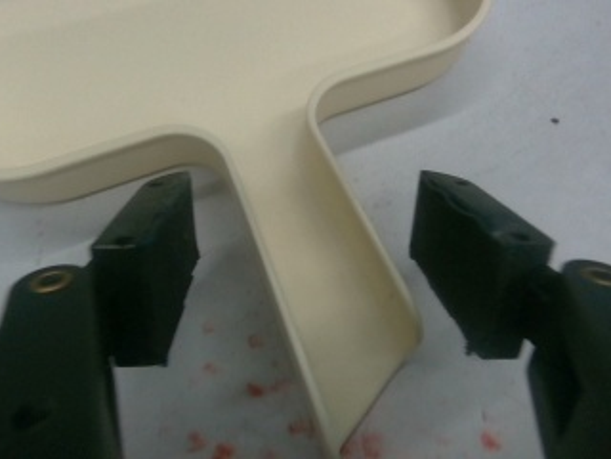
Distance of the handle at <327, 287> from camera < 190 mm?
yep
Find the distance between the spot at pixel <482, 377> and the camera. In millimeters, please. Number only.
103
depth of the spot at pixel <369, 31>
In millimeters, please. Number only.
147
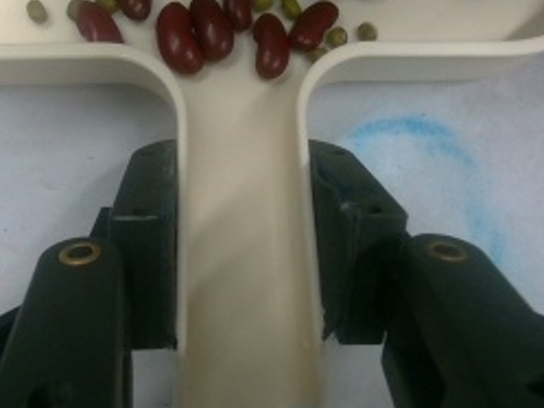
Distance of the dustpan at <243, 278> from camera < 180 mm?
yep
Find the distance between the spot at pixel <123, 276> and the camera. In millimeters, please. Number only.
68
depth of the spot at pixel <438, 90>
In millimeters, please. Number only.
123
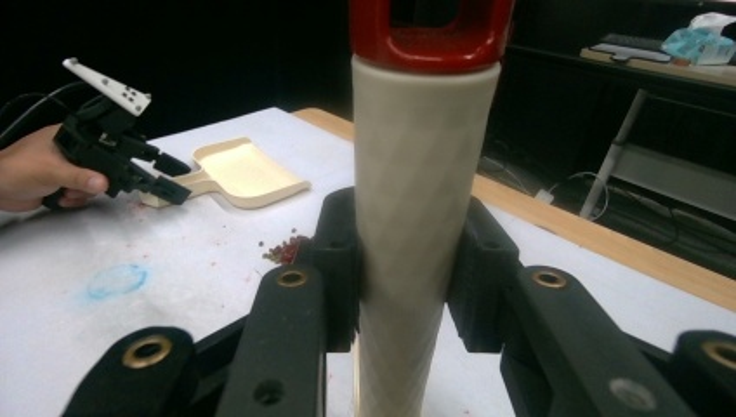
Distance of the handle at <426, 209> from camera < 30 mm?
nope
Find the distance between the spot at pixel <216, 357> and the camera. In millimeters, please. Number only.
67
depth of the spot at pixel <424, 89>
In millimeters, please. Number only.
61
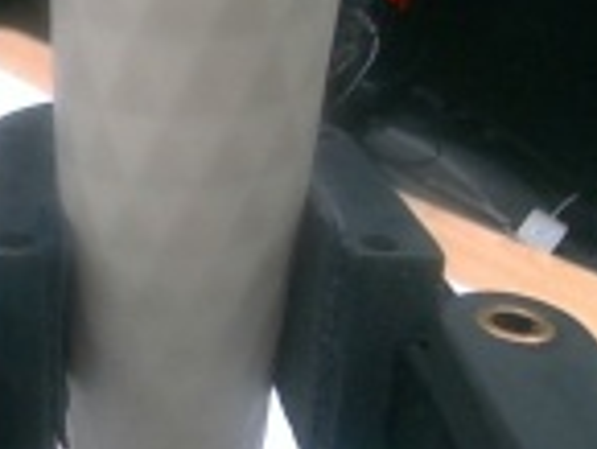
Distance of the spot at pixel <265, 282> from camera < 150 mm?
yep
Find the distance between the spot at pixel <417, 55> and the camera. In millimeters, please. Number only.
2096
depth of the spot at pixel <352, 18>
In millimeters, please. Number only.
1960
